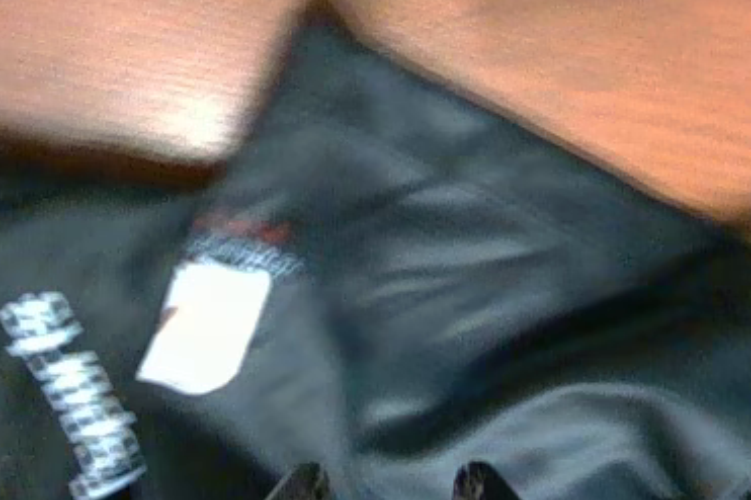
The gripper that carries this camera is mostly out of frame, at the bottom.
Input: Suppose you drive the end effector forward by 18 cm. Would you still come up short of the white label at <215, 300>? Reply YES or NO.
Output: NO
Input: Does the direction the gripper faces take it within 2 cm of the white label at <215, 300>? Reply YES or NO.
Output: NO
